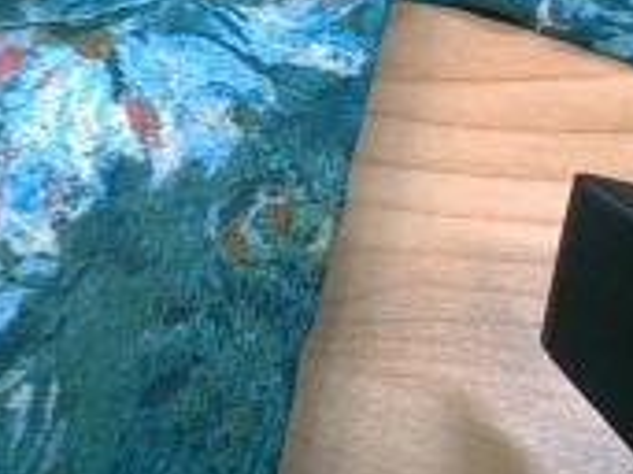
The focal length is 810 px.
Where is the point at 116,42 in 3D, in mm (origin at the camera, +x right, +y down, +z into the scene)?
(-37, -36, 143)

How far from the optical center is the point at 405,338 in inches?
4.95

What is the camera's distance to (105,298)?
0.385 feet

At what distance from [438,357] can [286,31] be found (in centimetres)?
6.2

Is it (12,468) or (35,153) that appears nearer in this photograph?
(12,468)

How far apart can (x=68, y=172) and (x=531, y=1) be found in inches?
3.69

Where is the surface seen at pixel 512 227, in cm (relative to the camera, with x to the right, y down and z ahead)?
(3.0, -0.2, 13.7)

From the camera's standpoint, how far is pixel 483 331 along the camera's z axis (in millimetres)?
127

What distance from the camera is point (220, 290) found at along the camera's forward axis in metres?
0.113

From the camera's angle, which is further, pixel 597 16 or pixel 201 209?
pixel 597 16

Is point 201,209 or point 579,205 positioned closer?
point 579,205

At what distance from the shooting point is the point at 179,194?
0.124 meters

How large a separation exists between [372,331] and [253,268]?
0.023m

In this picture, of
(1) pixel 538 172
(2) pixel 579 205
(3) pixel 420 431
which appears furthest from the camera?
(1) pixel 538 172

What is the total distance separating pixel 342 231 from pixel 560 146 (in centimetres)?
4.1

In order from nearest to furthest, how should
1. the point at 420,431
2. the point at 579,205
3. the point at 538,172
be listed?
the point at 579,205 < the point at 420,431 < the point at 538,172

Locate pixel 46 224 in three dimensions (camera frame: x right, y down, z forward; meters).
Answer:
(-0.044, -0.002, 0.126)

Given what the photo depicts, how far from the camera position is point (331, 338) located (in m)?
0.125

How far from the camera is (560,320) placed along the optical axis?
100 mm

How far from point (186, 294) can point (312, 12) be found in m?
0.062

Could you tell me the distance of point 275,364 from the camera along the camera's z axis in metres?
0.105

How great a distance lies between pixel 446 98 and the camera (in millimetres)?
151
